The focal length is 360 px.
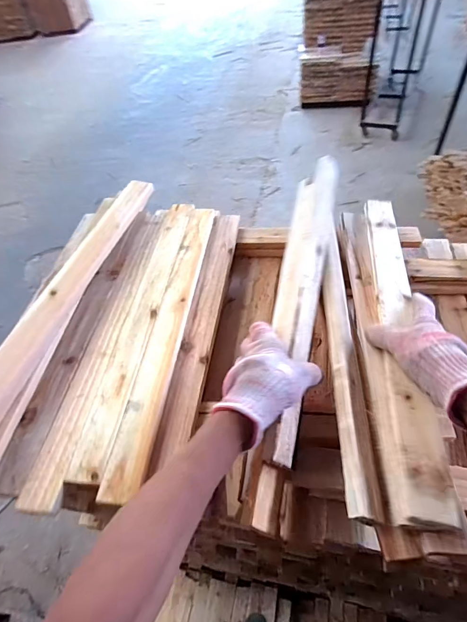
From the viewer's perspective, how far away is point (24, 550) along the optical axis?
1634 mm

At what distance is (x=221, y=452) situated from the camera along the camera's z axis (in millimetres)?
313

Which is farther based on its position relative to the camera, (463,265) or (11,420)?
(463,265)

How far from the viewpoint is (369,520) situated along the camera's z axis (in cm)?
31.2

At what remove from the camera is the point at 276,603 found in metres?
1.029

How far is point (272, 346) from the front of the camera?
396mm

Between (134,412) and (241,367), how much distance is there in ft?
0.487

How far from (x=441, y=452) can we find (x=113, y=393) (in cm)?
35.8

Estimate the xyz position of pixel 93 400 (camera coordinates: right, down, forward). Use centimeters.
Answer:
(-16.9, 10.7, 43.5)

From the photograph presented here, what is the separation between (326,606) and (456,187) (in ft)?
7.973

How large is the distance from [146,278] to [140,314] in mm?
73

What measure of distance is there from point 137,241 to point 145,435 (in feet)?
1.126

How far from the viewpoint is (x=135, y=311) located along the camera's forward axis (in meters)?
0.520

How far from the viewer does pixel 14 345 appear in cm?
43.9

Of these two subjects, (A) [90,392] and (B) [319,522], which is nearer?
(B) [319,522]

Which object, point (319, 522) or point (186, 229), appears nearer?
point (319, 522)

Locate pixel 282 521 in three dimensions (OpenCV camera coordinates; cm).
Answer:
(5.4, 23.1, 39.3)

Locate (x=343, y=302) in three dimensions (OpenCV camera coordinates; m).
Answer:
(0.149, -0.012, 0.485)

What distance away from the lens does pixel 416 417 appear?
1.195 feet

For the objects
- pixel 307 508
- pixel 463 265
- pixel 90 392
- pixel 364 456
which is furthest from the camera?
pixel 463 265

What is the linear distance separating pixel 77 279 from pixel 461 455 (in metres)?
0.540

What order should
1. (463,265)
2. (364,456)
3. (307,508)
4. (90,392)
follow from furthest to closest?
(463,265) > (90,392) > (307,508) > (364,456)

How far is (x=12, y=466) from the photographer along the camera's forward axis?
39.4 cm
